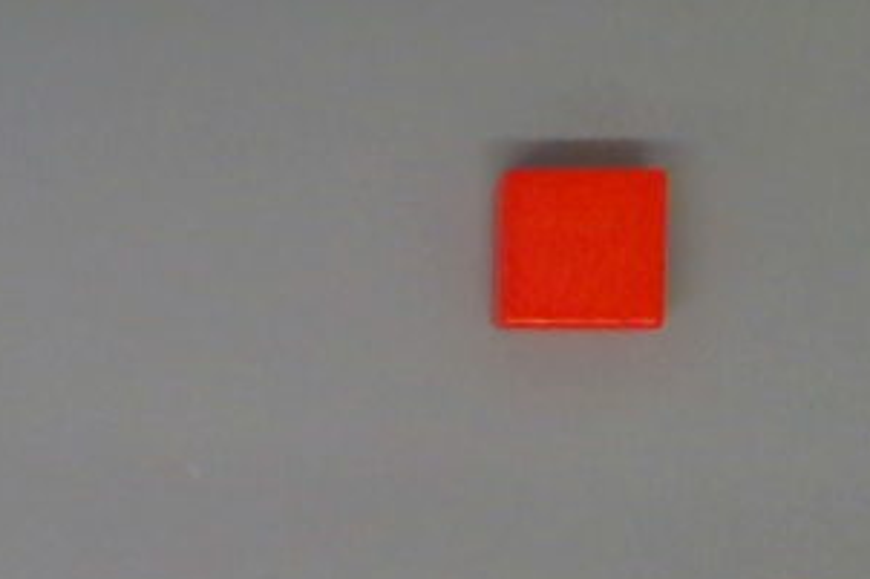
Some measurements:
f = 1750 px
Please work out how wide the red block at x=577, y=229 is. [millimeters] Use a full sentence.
The span of the red block at x=577, y=229 from edge to edge is 45 millimeters.

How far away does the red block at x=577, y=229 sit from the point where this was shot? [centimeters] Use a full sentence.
The z-distance from the camera to the red block at x=577, y=229 is 48.8 centimeters.

